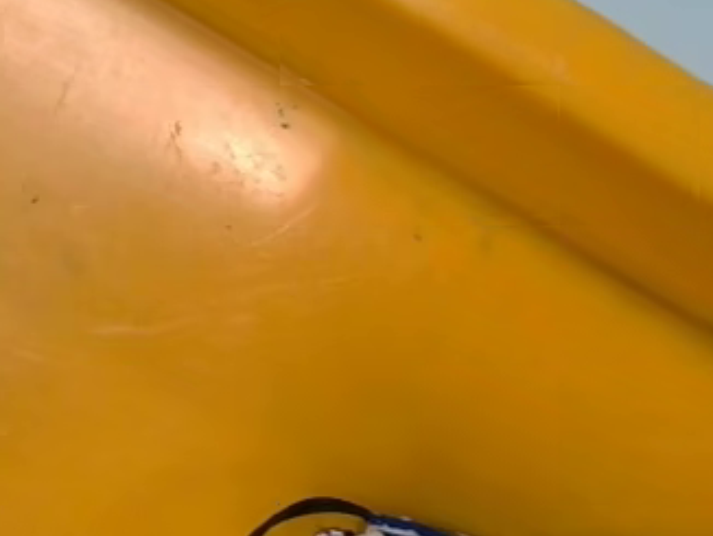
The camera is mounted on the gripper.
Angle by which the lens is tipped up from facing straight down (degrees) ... 4 degrees
